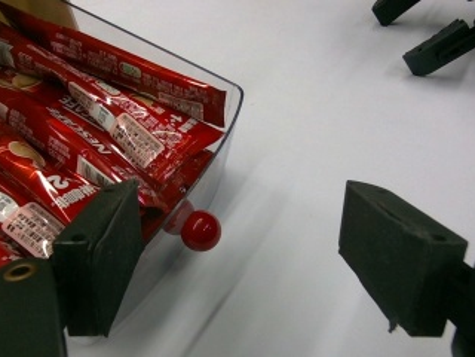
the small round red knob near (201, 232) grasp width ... 1.5 cm
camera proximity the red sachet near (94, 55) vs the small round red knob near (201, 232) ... the small round red knob
